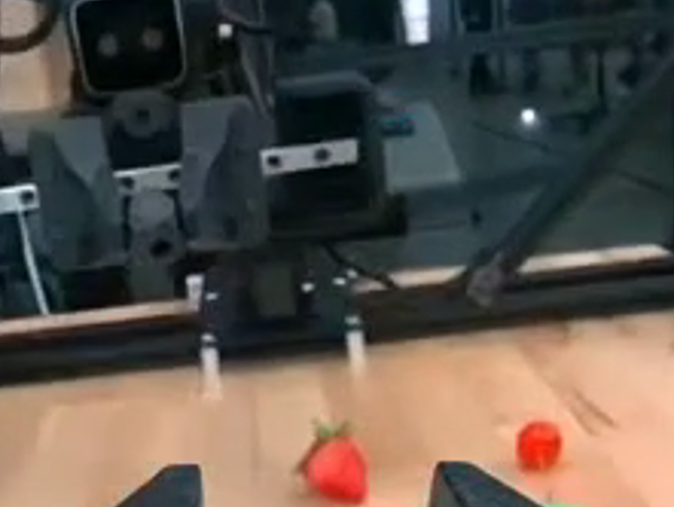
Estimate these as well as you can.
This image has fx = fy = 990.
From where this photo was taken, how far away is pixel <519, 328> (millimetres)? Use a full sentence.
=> In this image, the depth of pixel <519, 328> is roughly 764 mm.
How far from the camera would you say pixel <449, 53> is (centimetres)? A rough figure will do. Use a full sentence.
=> Pixel <449, 53> lies at roughly 403 cm from the camera.
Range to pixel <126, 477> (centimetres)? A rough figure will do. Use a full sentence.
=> Looking through the camera, pixel <126, 477> is about 56 cm away.
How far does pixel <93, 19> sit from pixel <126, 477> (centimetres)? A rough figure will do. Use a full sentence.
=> Measured in 3D, the distance from pixel <126, 477> to pixel <93, 19> is 28 cm.
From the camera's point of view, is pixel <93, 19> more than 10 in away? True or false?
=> True.
